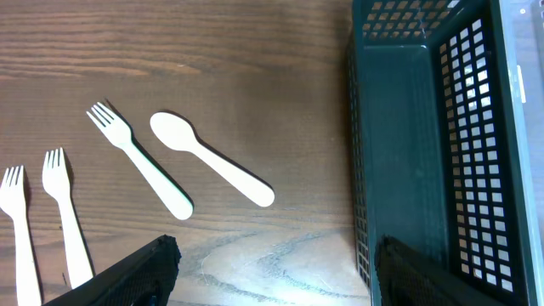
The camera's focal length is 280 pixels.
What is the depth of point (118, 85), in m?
0.317
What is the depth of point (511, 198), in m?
0.223
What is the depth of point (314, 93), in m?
0.318
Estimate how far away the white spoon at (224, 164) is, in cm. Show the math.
Actual span ≈ 16.4 cm
Opposite edges: (151, 117), (274, 196)
Span in pixels = √((274 - 151)² + (196 - 117)²) = 146 px
Distance = focal length · actual span / span in pixels = 280 · 16.4 / 146 = 31.5 cm
